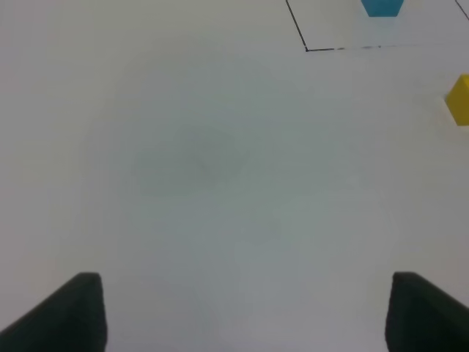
I need to line up with the yellow block. How far sideways (meters)?
Answer:
Right by 0.228m.
Range to the yellow block (meters)?
Answer:
0.467m.
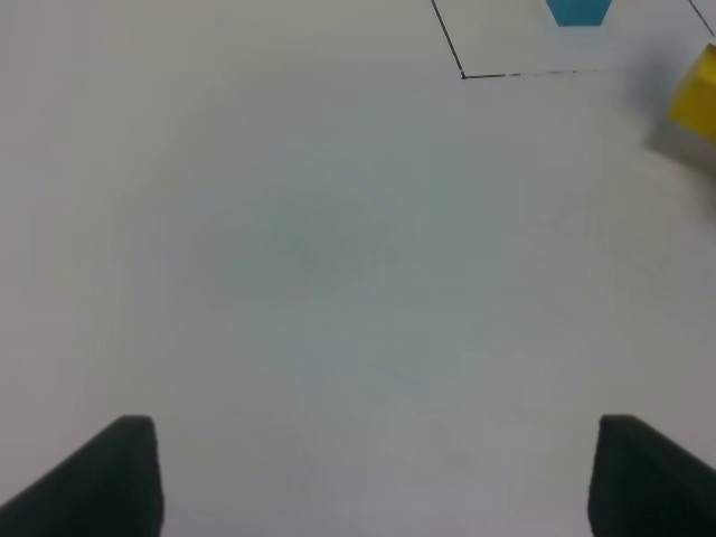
I need to line up with the yellow block. How far sideways (meters)?
Answer:
Right by 0.221m.
Range to the yellow block (meters)?
Answer:
0.464m.
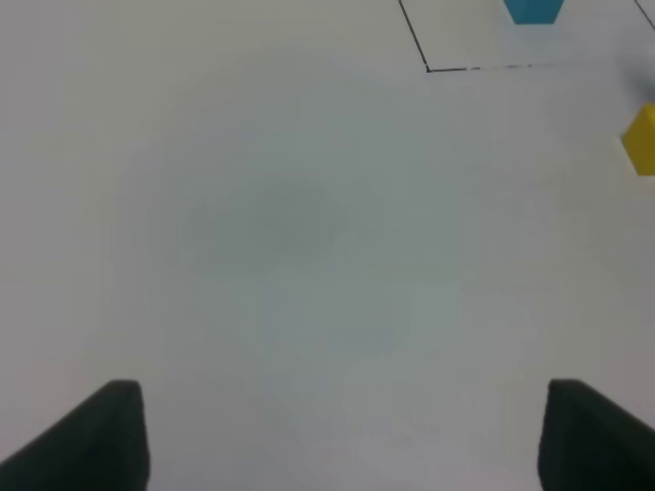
I need to line up with the yellow block. How far sideways (meters)?
Answer:
Right by 0.228m.
Range to the yellow block (meters)?
Answer:
0.467m.
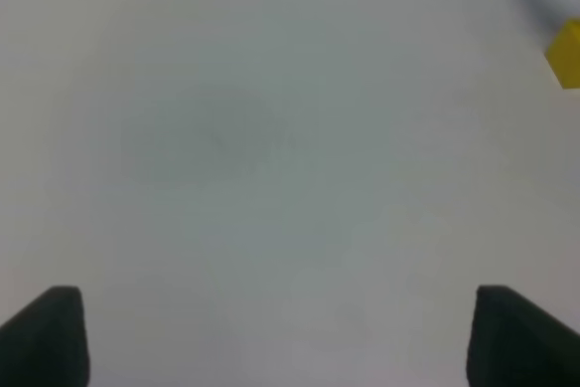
I need to line up with the yellow block. How far sideways (meters)?
Answer:
Right by 0.228m.
Range to the yellow block (meters)?
Answer:
0.471m.
